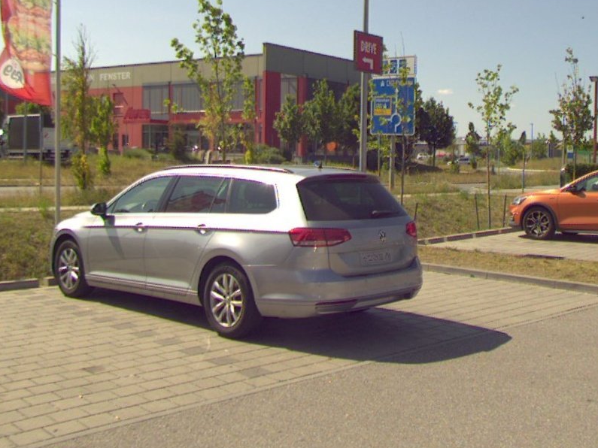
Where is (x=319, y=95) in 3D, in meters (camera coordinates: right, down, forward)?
(1.83, -11.12, 66.50)

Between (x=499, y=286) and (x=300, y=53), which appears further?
(x=300, y=53)

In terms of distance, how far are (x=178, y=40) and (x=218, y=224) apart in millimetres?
9770

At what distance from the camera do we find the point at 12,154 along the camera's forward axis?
54164 millimetres

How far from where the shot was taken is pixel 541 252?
12642 millimetres

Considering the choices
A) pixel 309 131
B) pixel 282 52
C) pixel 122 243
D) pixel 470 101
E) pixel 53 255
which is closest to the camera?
pixel 122 243

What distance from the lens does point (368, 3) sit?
12.6 m

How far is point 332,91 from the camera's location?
66.6 metres

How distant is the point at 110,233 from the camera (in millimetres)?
7810

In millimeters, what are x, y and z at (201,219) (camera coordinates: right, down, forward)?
(-869, -48, 6767)

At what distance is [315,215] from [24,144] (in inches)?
1886

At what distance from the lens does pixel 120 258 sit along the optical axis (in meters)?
7.75

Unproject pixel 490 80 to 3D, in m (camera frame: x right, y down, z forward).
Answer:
(6.33, -4.56, 24.24)

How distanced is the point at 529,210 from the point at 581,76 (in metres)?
17.9

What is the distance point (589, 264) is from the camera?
1000 centimetres

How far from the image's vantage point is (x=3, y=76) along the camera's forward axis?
44.5 ft

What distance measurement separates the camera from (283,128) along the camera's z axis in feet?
206

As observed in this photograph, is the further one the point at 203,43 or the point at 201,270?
the point at 203,43

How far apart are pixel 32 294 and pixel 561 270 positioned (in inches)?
261

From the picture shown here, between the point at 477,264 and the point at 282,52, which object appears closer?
the point at 477,264

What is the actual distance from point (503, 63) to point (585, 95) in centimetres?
907

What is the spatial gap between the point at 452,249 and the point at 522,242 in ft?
9.43

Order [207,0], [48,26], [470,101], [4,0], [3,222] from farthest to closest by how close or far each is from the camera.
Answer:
[470,101] → [3,222] → [207,0] → [48,26] → [4,0]
